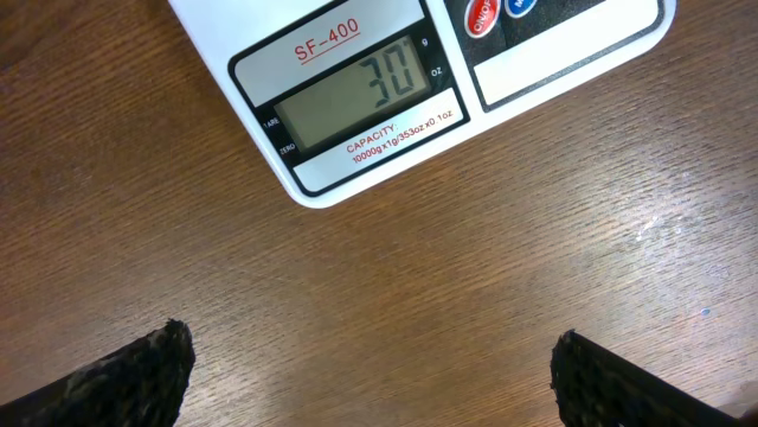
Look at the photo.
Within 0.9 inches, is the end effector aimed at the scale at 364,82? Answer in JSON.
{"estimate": false}

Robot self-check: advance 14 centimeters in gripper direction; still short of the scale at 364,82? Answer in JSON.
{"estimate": false}

